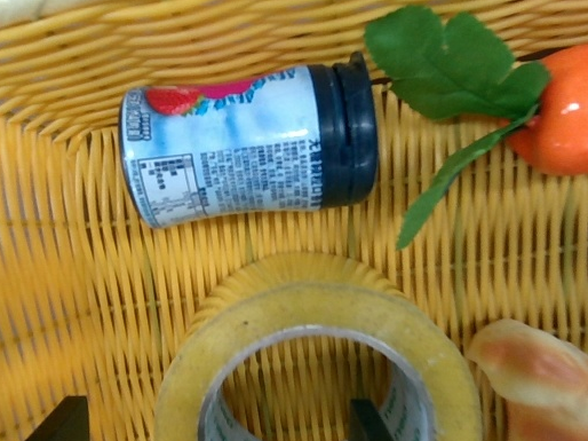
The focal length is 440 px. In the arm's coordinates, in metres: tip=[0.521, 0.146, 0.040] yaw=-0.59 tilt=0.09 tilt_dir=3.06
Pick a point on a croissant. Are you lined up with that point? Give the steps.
Croissant: at (546, 401)
Going straight down, the gripper lands at: (233, 368)
Gap right in the image: about 0.121 m
Gap up in the image: about 0.001 m
Image right, in the arm's axes = (cos(yaw), sin(yaw)) = (cos(-0.59), sin(-0.59)) = (0.831, -0.556)
Image up, in the arm's axes = (-sin(yaw), cos(yaw)) = (0.556, 0.831)
Move = gap right * image right + gap up * image up = 0.121 * (0.831, -0.556) + 0.001 * (0.556, 0.831) = (0.101, -0.066) m
Goal = tip + move = (0.521, 0.146) + (0.101, -0.066) = (0.622, 0.080) m
Length of the move = sqrt(0.101^2 + (-0.066)^2) = 0.121 m
Lined up (within 0.02 m)? 0.121 >= 0.02, so no
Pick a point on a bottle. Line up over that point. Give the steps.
Bottle: at (249, 144)
Going straight down, the gripper lands at: (233, 368)
Gap right in the image: about 0.013 m
Gap up in the image: about 0.094 m
Image right, in the arm's axes = (cos(yaw), sin(yaw)) = (cos(-0.59), sin(-0.59)) = (0.831, -0.556)
Image up, in the arm's axes = (-sin(yaw), cos(yaw)) = (0.556, 0.831)
Move = gap right * image right + gap up * image up = 0.013 * (0.831, -0.556) + 0.094 * (0.556, 0.831) = (0.063, 0.071) m
Goal = tip + move = (0.521, 0.146) + (0.063, 0.071) = (0.584, 0.217) m
Length of the move = sqrt(0.063^2 + 0.071^2) = 0.095 m
Lined up to begin with (within 0.02 m)? 0.095 >= 0.02, so no
